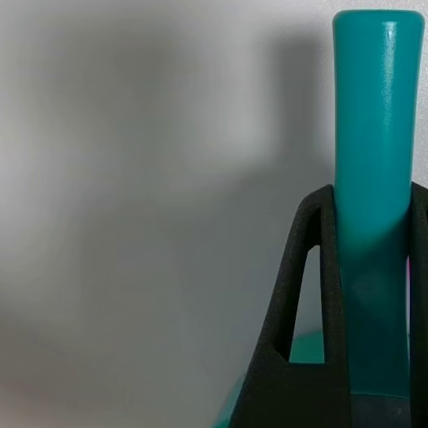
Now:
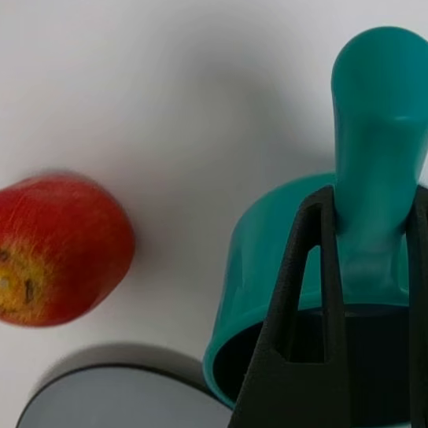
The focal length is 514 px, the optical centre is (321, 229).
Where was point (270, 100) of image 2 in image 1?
[124, 291]
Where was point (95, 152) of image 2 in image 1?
out of view
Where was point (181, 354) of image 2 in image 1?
out of view
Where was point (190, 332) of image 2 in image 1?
out of view
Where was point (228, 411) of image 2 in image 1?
out of view
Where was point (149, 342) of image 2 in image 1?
out of view
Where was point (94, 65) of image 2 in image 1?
out of view
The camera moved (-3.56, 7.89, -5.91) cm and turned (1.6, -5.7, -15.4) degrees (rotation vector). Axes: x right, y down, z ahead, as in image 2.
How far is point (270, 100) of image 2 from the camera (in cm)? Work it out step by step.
Same point in image 1: (124, 291)
Lens distortion: small
With the camera's turn undone = (124, 291) rotated by (-1.6, 5.7, 15.4) degrees = (169, 257)
Parallax in y = 257 - 100 = 157 px
Pixels from centre = 257 - 229 = 28 px
Depth = (focal length × move down - pixels from centre × move ahead) / parallax = (514 × 7.89 - 28 × (-5.91)) / 157 = (4055.46 - (-165.48)) / 157 = 4220.94 / 157 = 26.9 cm
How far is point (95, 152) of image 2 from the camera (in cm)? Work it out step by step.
Same point in image 1: out of view, so can't triangulate
Estimated depth ≈ 30.9 cm
